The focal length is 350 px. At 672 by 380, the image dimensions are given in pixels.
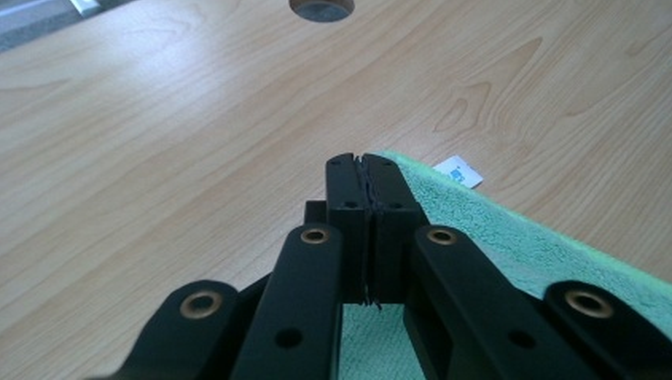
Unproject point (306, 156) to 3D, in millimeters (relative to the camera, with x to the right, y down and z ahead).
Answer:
(-16, -18, 189)

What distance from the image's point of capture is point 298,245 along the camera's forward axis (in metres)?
0.076

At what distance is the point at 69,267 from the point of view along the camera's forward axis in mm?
152

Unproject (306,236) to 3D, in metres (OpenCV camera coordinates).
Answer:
(-0.007, 0.011, 0.081)

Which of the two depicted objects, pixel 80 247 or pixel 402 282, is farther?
pixel 80 247

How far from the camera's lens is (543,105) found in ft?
0.716

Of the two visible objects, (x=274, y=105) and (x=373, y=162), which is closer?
(x=373, y=162)

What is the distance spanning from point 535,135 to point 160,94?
22.5 centimetres

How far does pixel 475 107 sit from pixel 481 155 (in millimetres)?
36

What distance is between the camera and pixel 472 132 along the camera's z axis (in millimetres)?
204

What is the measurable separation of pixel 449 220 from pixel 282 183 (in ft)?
0.282

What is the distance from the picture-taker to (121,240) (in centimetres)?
16.0

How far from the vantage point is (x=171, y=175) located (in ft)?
0.583

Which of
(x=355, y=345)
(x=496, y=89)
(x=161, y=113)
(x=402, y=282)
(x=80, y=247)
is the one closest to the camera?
(x=402, y=282)

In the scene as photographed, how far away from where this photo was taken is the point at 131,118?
19.4 cm

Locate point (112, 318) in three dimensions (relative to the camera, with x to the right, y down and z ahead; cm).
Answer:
(-9.3, 5.4, 14.3)

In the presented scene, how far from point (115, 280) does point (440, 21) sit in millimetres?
259

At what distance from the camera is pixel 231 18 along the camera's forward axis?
0.240m

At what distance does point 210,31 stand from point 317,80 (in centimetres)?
8.4

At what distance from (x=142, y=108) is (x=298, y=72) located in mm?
94

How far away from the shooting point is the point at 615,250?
0.568ft

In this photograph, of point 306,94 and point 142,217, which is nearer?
point 142,217

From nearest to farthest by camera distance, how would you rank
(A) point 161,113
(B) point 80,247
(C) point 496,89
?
(B) point 80,247 < (A) point 161,113 < (C) point 496,89
